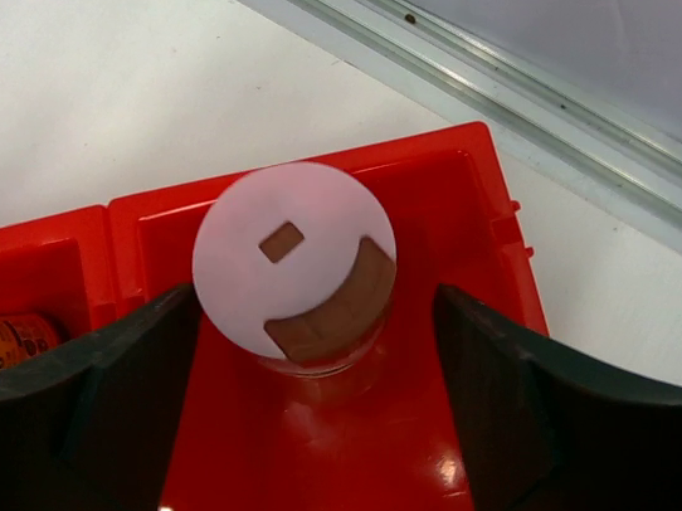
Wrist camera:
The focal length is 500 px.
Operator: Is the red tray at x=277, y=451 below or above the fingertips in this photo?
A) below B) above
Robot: A) below
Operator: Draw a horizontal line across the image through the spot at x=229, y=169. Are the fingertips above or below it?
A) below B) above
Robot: A) below
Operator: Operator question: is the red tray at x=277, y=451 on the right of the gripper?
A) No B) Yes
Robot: A) No
